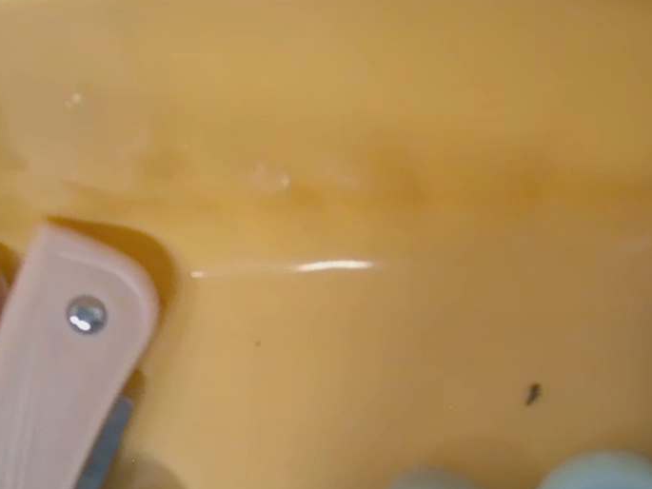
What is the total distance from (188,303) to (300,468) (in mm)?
32

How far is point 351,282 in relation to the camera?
102 mm

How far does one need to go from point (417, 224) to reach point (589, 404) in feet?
0.12

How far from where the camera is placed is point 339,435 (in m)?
0.10

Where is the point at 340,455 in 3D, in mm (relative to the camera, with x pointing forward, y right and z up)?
(103, 3, -33)

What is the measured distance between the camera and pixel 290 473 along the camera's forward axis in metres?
0.10

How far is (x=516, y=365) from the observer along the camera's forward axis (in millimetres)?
94

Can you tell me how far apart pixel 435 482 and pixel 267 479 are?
3.1cm

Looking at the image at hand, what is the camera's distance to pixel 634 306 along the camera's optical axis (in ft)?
0.29

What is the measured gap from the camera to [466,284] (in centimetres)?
9.6

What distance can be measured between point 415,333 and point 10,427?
0.07m

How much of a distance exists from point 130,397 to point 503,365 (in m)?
0.07

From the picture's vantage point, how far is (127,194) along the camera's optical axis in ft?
0.33

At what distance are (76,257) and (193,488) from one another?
41 mm

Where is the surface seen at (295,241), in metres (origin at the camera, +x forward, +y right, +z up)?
(0.102, -0.004, 0.000)

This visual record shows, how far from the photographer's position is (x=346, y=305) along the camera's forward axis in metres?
0.10

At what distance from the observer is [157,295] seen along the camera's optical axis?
10.9 centimetres

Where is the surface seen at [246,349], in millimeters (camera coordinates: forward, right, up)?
(108, -13, -17)
